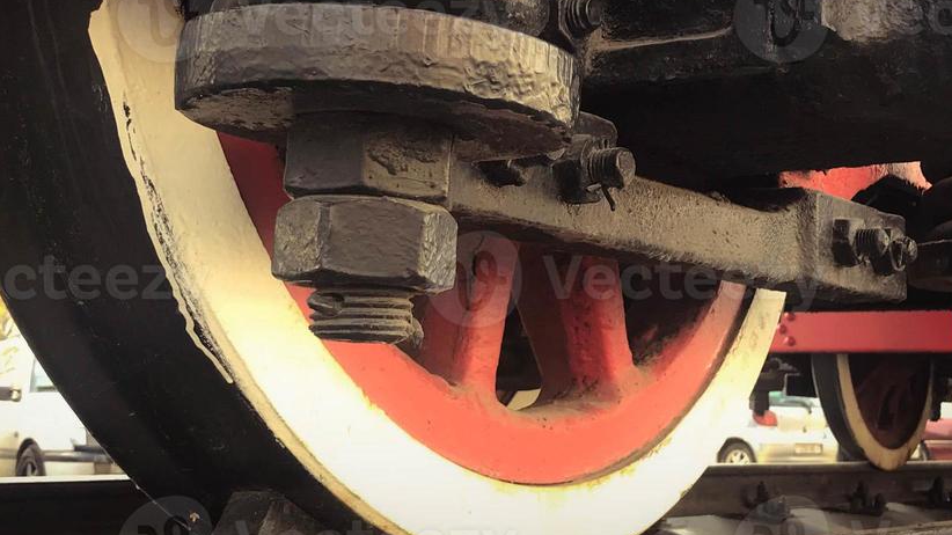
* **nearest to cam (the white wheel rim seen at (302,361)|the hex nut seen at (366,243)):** The hex nut
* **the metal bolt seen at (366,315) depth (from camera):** 4 feet
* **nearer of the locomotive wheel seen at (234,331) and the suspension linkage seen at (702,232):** The locomotive wheel
